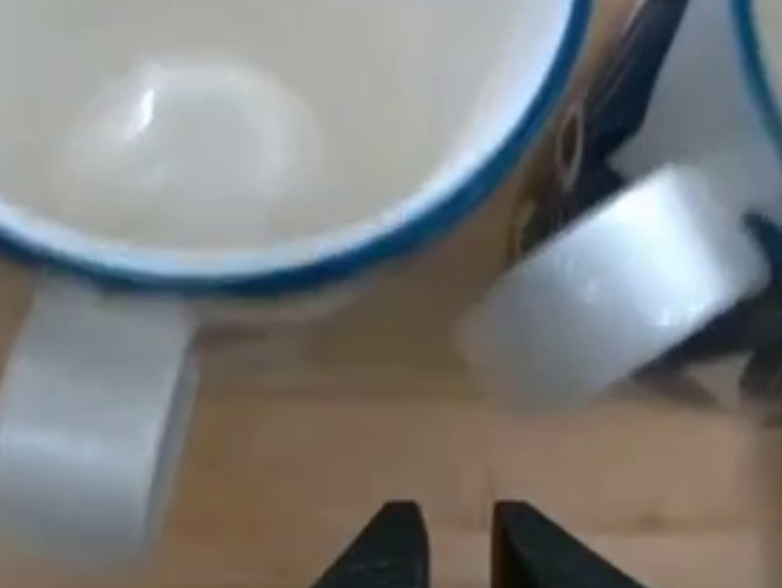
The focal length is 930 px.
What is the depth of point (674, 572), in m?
0.25
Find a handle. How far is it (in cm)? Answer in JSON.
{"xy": [609, 295], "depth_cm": 10.2}
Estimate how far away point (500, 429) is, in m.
0.25
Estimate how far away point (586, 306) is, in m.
0.10
